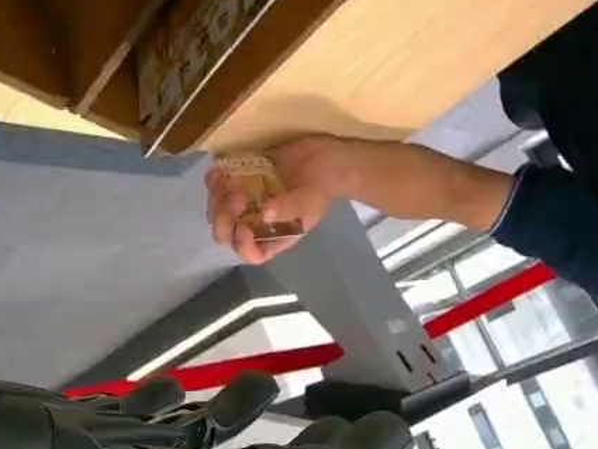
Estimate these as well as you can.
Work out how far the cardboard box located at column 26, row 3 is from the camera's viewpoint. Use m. Roughly 0.177 m
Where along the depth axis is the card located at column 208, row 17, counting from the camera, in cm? Roughly 13.4 cm
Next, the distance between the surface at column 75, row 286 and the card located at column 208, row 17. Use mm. Roughly 2788 mm
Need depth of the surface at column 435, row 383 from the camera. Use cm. Roughly 125.7 cm
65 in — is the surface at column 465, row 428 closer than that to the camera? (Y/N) N
